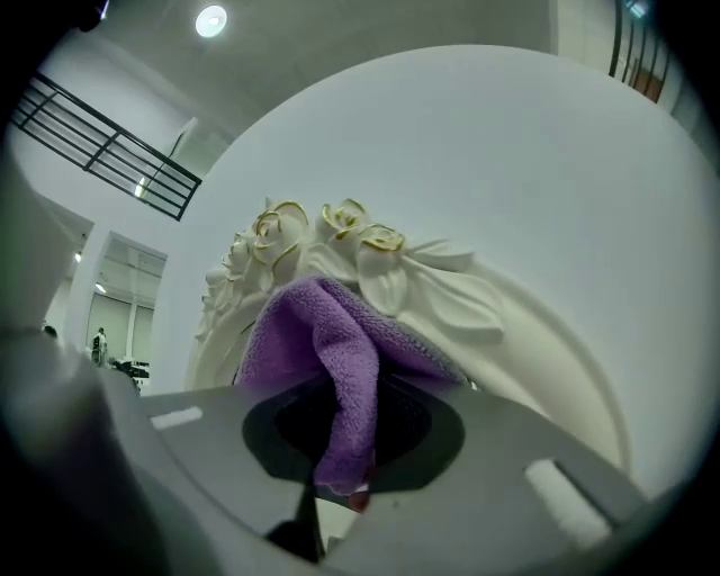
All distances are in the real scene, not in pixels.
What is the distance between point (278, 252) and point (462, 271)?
11.1cm

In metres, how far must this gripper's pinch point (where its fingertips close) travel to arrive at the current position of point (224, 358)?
0.197

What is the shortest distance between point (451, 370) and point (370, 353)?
0.045 metres

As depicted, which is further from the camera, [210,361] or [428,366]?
[210,361]

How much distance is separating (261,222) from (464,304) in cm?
14.1

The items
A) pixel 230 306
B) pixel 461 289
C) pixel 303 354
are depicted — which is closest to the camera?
pixel 461 289

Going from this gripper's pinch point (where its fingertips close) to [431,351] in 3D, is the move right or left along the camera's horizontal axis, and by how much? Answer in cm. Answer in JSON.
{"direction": "right", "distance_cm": 4.5}

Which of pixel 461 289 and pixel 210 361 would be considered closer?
pixel 461 289

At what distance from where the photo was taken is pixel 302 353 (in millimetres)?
96

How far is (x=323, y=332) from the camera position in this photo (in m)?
0.089

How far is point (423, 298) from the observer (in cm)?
7.4

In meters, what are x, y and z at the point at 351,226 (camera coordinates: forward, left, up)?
(0.086, 0.004, 0.029)

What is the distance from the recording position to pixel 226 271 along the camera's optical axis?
0.142 metres

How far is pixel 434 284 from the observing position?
0.073 m

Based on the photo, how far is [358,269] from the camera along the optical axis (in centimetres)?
8.8

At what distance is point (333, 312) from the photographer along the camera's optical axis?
0.091m

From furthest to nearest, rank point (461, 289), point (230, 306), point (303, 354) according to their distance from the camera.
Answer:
point (230, 306)
point (303, 354)
point (461, 289)

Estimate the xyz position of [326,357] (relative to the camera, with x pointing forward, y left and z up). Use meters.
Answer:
(0.084, 0.017, -0.039)

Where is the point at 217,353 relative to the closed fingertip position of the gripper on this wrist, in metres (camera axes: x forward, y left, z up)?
(0.068, 0.178, -0.041)

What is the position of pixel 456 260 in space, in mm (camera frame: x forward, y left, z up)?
(71, -44, 10)

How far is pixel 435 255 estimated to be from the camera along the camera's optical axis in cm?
7.4

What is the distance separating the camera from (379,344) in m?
0.091

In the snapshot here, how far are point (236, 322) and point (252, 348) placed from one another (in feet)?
0.328

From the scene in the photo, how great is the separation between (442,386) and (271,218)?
0.147 metres

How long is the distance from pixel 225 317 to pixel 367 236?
17.7 centimetres

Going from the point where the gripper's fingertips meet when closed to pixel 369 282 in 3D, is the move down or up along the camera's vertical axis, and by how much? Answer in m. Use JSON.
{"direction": "up", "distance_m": 0.053}

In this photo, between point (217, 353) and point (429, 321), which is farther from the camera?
point (217, 353)
